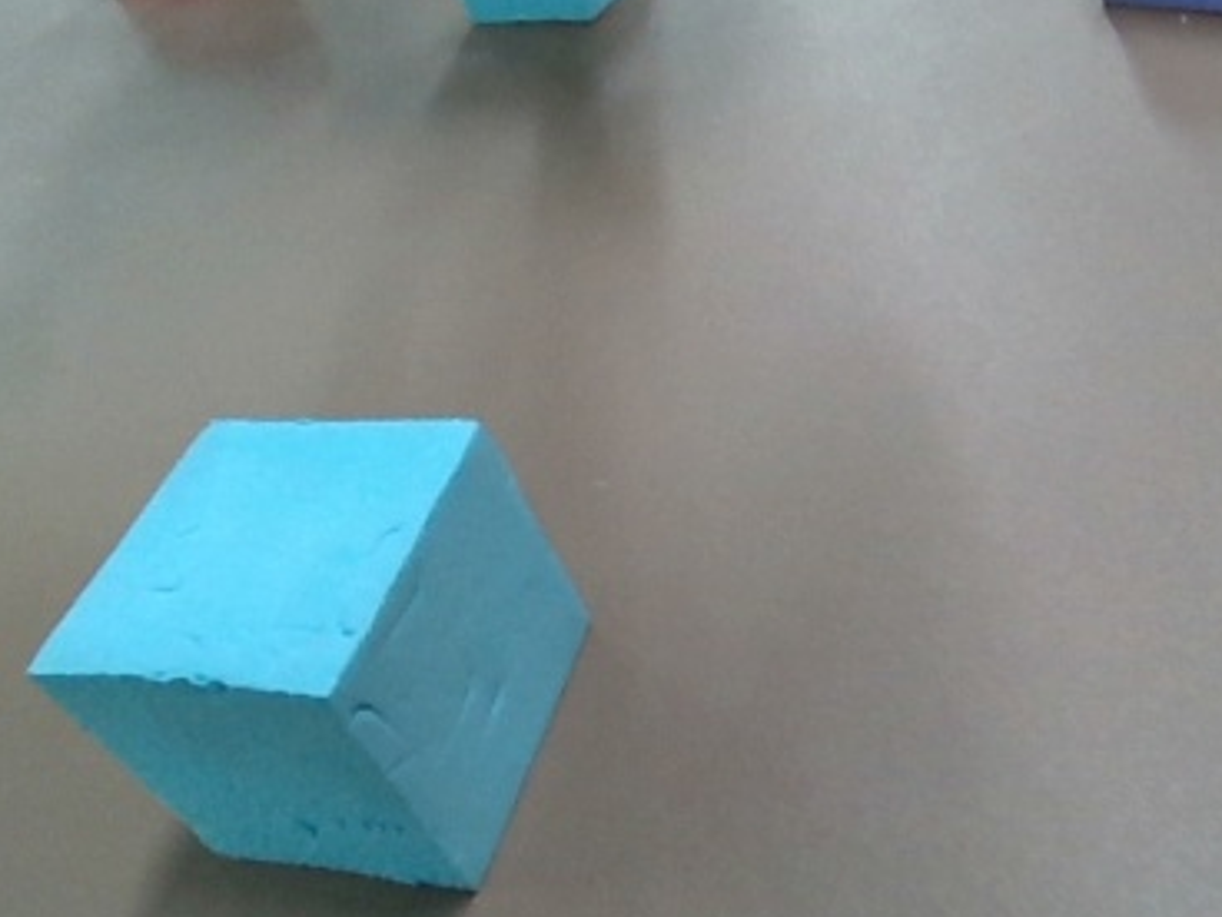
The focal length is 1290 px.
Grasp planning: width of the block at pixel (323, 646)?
approx. 3.2 inches
